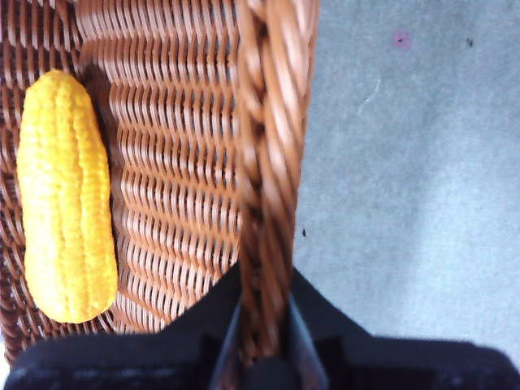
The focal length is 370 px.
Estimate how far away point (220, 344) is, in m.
0.062
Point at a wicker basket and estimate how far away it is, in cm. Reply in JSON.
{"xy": [205, 188], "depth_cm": 16.4}
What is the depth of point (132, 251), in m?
0.200
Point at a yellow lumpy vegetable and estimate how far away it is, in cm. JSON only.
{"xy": [71, 268], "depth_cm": 18.7}
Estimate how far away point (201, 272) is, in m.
0.173
